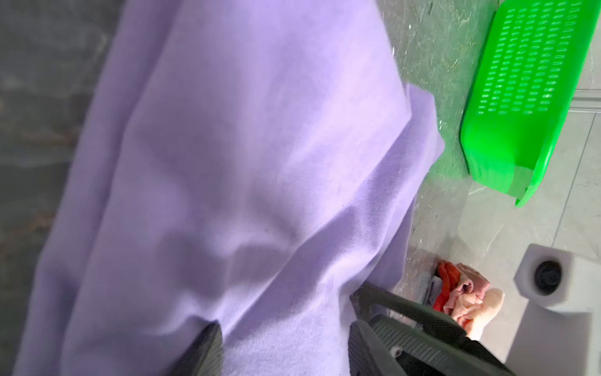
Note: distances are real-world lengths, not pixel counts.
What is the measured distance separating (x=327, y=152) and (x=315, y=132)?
0.036 feet

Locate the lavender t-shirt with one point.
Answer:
(235, 153)

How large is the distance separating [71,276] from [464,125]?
0.446 metres

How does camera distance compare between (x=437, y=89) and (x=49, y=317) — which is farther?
(x=437, y=89)

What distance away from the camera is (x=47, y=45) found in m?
0.049

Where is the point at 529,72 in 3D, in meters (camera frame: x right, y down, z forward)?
(0.276, -0.130, 0.334)

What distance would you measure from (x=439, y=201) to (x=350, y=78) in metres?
0.369

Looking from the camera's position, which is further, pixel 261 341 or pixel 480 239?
pixel 480 239

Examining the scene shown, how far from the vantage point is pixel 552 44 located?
1.062 ft

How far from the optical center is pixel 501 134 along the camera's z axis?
35.2 cm

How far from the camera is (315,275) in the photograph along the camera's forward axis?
0.370 ft

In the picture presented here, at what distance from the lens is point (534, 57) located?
13.12 inches

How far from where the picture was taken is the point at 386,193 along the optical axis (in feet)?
0.442

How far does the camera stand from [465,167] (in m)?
0.510

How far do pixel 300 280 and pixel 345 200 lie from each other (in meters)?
0.038

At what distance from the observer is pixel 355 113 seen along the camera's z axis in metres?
0.091

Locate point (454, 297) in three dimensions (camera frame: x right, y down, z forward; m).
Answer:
(0.269, 0.180, 0.468)

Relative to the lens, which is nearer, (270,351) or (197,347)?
(197,347)
